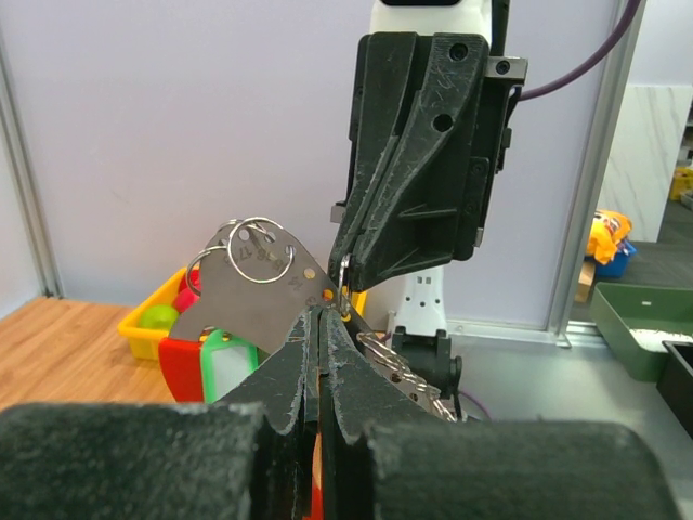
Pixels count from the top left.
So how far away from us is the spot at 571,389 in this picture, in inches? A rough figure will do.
approximately 28 inches
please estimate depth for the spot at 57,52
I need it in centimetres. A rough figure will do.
approximately 79 centimetres
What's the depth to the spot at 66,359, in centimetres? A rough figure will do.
approximately 73 centimetres
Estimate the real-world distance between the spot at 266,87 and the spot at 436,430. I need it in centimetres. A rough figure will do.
approximately 81 centimetres
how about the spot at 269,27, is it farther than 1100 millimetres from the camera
no
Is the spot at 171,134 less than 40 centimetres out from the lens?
no
